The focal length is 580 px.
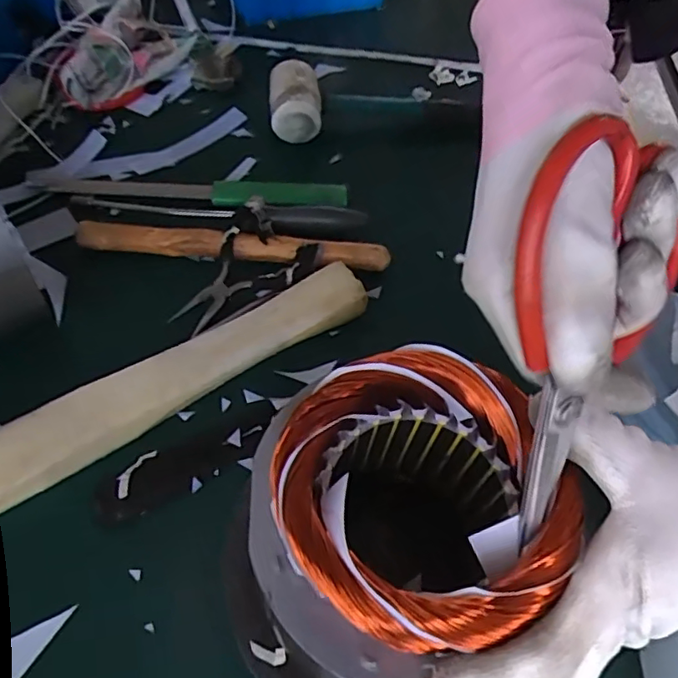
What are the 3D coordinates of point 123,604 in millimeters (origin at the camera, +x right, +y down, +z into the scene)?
(-122, 150, 329)

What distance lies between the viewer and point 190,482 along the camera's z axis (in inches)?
14.45

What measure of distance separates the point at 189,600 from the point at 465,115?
0.50 m

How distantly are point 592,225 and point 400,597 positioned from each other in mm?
146

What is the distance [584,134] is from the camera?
0.604ft

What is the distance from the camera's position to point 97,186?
19.24 inches

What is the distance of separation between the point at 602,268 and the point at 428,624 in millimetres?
137

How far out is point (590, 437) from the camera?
23.5 cm

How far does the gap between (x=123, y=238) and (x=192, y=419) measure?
162 mm

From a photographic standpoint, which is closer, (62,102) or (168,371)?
(168,371)

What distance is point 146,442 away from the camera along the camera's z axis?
0.38 metres

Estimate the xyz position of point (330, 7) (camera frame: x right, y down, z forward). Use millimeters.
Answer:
(-10, -381, 669)

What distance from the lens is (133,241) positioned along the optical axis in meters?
0.46

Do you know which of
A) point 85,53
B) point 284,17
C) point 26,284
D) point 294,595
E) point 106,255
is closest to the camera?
point 294,595

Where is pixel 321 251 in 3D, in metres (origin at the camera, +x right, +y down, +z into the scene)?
(-0.014, -0.069, 0.461)

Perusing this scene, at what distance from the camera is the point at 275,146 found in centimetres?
54.4

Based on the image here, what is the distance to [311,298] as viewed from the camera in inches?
16.89

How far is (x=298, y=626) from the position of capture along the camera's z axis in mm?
233

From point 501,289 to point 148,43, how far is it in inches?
19.44

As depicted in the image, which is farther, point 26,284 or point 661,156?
point 26,284

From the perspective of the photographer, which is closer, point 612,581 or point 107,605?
point 612,581

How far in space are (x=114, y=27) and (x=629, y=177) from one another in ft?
1.68

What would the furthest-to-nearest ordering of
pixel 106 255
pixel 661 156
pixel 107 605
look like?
pixel 106 255
pixel 107 605
pixel 661 156
